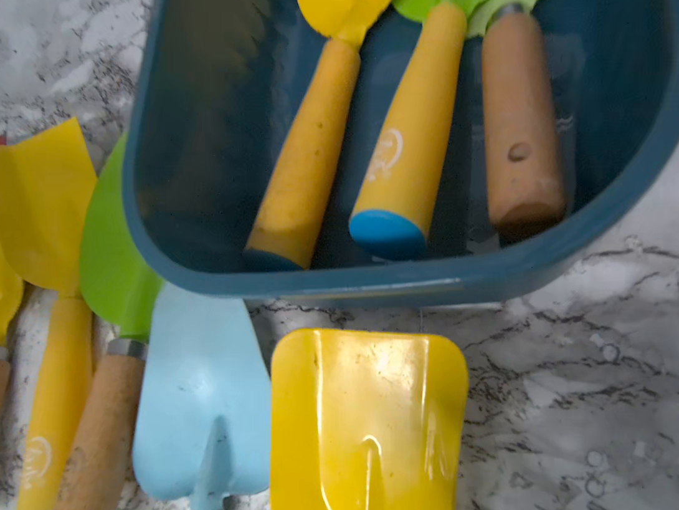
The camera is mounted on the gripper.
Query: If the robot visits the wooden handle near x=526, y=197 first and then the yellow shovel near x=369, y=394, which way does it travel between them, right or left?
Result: left
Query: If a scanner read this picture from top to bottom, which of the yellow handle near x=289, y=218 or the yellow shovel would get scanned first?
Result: the yellow handle
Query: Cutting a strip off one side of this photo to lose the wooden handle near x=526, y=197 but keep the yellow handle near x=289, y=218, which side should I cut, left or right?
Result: right
